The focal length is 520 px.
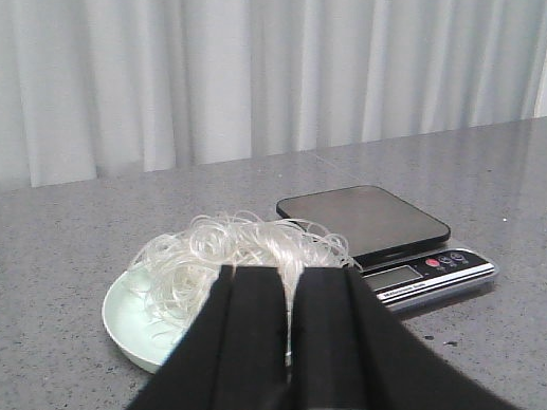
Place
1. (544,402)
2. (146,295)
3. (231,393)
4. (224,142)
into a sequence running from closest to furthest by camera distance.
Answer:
(231,393) → (544,402) → (146,295) → (224,142)

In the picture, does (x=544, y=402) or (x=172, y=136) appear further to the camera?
(x=172, y=136)

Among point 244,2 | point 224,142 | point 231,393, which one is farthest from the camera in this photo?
point 224,142

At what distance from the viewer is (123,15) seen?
2.268ft

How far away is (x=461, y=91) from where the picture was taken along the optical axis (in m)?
1.01

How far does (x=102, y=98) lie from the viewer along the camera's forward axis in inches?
28.60

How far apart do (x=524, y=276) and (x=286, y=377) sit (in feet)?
1.55

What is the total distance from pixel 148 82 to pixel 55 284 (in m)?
0.34

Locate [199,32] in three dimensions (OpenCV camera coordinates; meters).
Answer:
(-0.108, -0.252, 0.751)

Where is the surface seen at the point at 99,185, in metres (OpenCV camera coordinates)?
(-0.234, -0.027, 0.711)

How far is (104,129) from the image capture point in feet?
2.44

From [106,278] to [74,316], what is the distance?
0.06 metres

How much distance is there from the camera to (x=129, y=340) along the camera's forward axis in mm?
384

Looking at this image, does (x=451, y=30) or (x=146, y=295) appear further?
(x=451, y=30)

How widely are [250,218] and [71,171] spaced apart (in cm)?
27.9

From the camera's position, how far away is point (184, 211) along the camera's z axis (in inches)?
24.76

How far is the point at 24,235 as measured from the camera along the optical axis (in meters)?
0.57

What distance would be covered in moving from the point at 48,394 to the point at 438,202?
1.598ft

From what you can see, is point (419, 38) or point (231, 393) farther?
point (419, 38)

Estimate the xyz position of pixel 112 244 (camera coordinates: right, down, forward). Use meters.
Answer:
(-0.167, 0.041, 0.551)

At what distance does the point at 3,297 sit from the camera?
0.46 m

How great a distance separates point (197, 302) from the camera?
39.3cm

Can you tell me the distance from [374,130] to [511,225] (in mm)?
383
